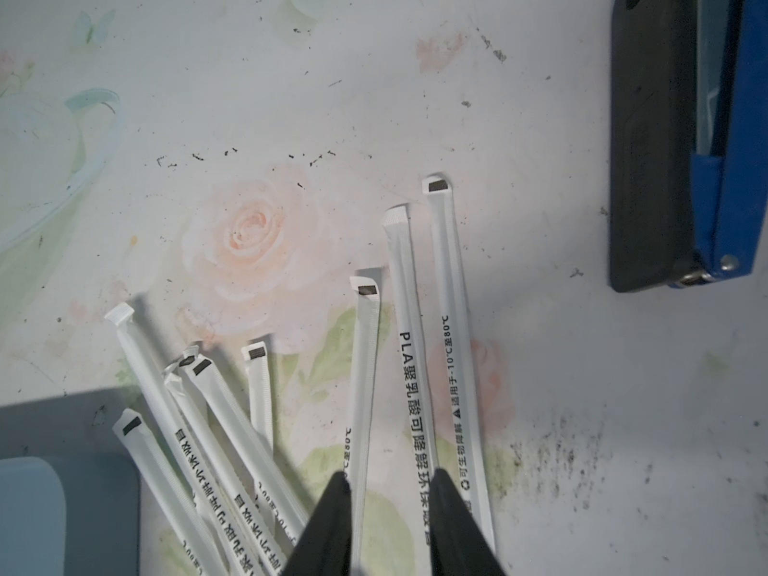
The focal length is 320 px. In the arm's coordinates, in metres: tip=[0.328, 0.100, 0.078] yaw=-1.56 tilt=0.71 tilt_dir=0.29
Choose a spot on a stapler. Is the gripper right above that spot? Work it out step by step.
Stapler: pixel (704, 58)
Where the gripper would land: (414, 440)
Error right in the picture ≈ 0.133 m
Error up in the picture ≈ 0.155 m
Picture right, in the arm's axes = (cos(yaw), sin(yaw)) = (cos(-1.56), sin(-1.56)) = (0.011, -1.000)
Picture up, in the arm's axes = (-sin(yaw), cos(yaw)) = (1.000, 0.011)
Move = error right * picture right + error up * picture up = 0.133 * (0.011, -1.000) + 0.155 * (1.000, 0.011) = (0.156, -0.131) m
New position = tip + move = (0.328, 0.100) + (0.156, -0.131) = (0.484, -0.031) m
Distance to move = sqrt(0.156^2 + (-0.131)^2) = 0.204 m
Lined up (within 0.02 m)? 0.204 >= 0.02, so no
